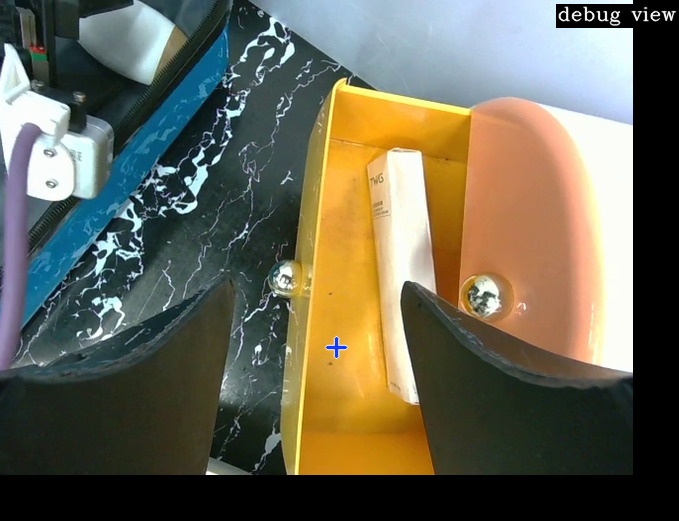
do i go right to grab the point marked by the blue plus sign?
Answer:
yes
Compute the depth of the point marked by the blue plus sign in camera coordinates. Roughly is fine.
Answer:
Roughly 11 inches from the viewpoint.
